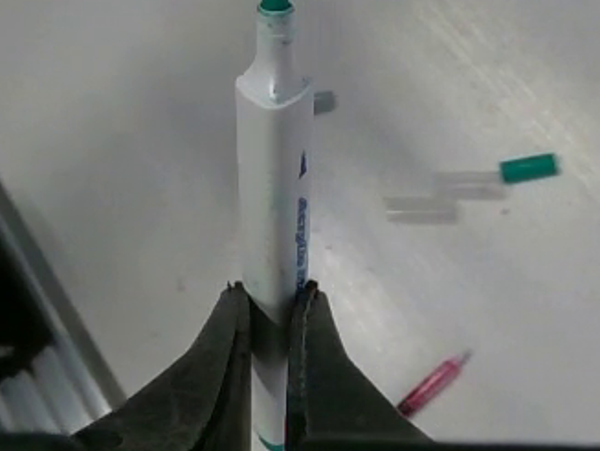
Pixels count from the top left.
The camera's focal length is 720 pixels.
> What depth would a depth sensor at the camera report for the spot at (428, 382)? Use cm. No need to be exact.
roughly 42 cm
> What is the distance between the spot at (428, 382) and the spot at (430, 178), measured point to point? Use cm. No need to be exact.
roughly 12 cm
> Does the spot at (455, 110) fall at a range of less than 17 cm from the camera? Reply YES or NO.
NO
